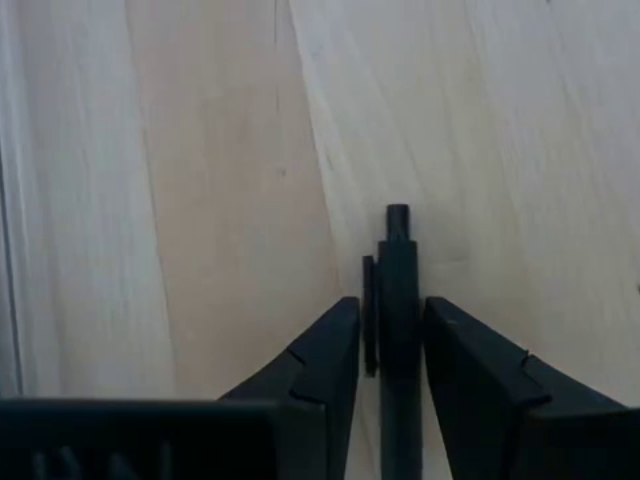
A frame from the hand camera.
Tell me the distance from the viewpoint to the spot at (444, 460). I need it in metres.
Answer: 0.10
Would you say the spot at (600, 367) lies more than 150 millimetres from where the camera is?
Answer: nope
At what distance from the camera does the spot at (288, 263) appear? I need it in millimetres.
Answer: 107
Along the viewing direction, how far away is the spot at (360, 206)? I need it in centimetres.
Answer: 11
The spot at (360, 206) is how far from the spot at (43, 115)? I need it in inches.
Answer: 3
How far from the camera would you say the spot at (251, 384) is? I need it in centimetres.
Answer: 6
